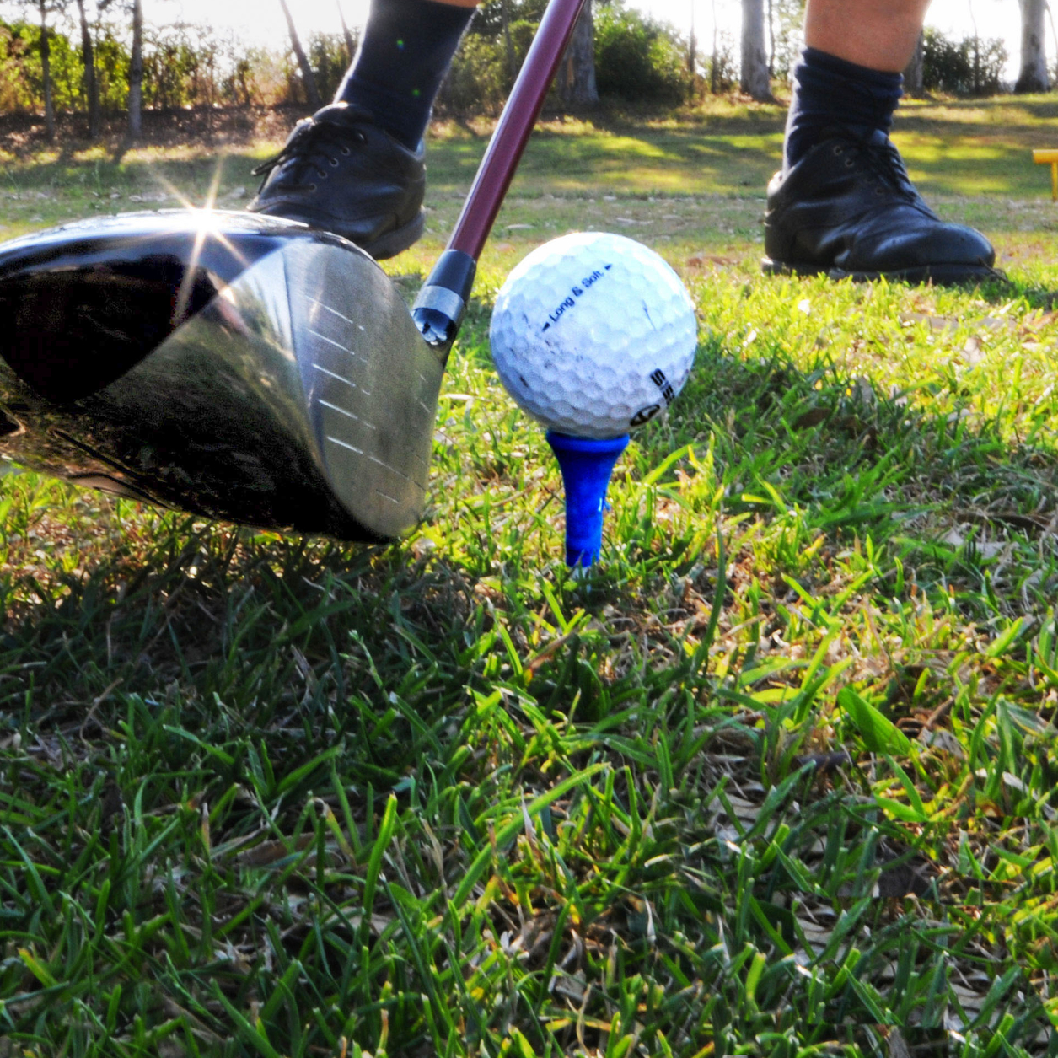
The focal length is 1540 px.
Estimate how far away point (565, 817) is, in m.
0.28
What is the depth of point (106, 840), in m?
0.27
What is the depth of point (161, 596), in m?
0.32
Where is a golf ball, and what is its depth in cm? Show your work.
Pixel: (593, 335)
Opposite edges: (510, 274), (677, 394)
Apparent size = √((677 - 510)² + (394 - 274)²) = 206 px
Physical size ≈ 4.5 cm
Depth = focal length × physical size / apparent size = 1540 × 4.5 / 206 = 33.6 cm
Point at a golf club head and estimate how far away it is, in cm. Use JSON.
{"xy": [179, 368], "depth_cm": 28.1}
